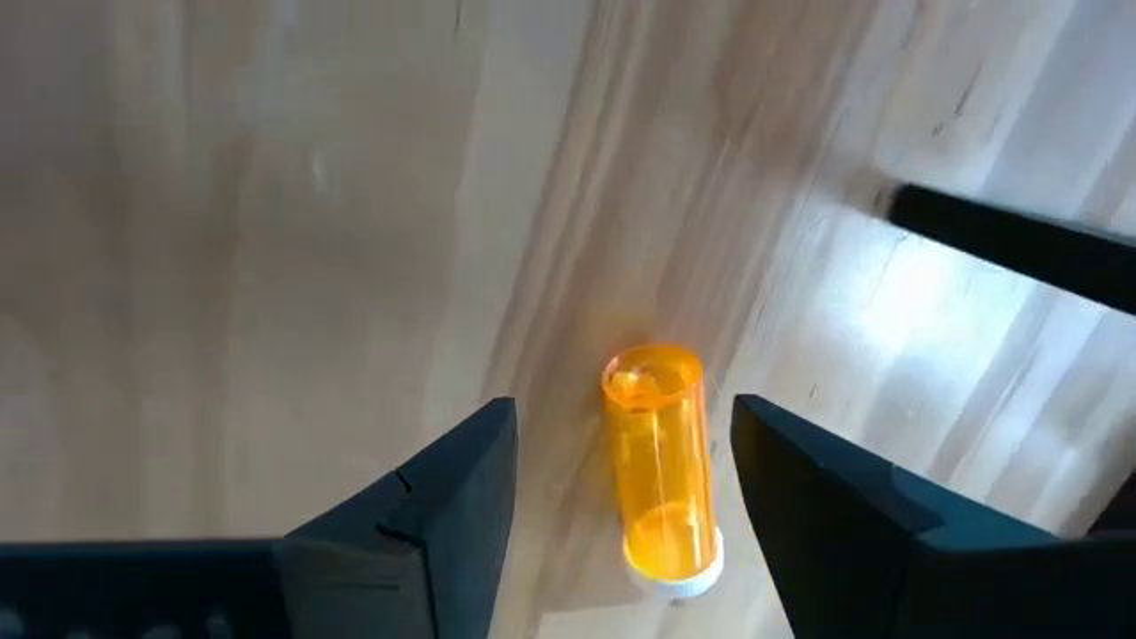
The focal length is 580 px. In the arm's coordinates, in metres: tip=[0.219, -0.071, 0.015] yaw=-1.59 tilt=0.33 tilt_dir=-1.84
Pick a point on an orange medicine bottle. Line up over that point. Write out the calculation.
Orange medicine bottle: pixel (652, 375)
Where the gripper would land: (585, 346)
Error right in the picture ≈ 0.015 m
Error up in the picture ≈ -0.008 m
Picture right, in the arm's axes = (cos(yaw), sin(yaw)) = (cos(-1.59), sin(-1.59)) = (-0.019, -1.000)
Picture up, in the arm's axes = (-sin(yaw), cos(yaw)) = (1.000, -0.019)
Move = error right · picture right + error up · picture up = 0.015 · (-0.019, -1.000) + (-0.008) · (1.000, -0.019) = (-0.008, -0.015) m
New position = tip + move = (0.219, -0.071) + (-0.008, -0.015) = (0.211, -0.086) m
Distance to move = √((-0.008)² + (-0.015)²) = 0.017 m
Lined up to begin with (within 0.02 m)? 0.017 < 0.02, so yes
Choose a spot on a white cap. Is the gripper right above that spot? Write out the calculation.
White cap: pixel (677, 588)
Where the gripper would land: (585, 346)
Error right in the picture ≈ 0.018 m
Error up in the picture ≈ -0.063 m
Picture right, in the arm's axes = (cos(yaw), sin(yaw)) = (cos(-1.59), sin(-1.59)) = (-0.019, -1.000)
Picture up, in the arm's axes = (-sin(yaw), cos(yaw)) = (1.000, -0.019)
Move = error right · picture right + error up · picture up = 0.018 · (-0.019, -1.000) + (-0.063) · (1.000, -0.019) = (-0.063, -0.017) m
New position = tip + move = (0.219, -0.071) + (-0.063, -0.017) = (0.156, -0.088) m
Distance to move = √((-0.063)² + (-0.017)²) = 0.065 m
Lined up (within 0.02 m)? 0.065 ≥ 0.02, so no
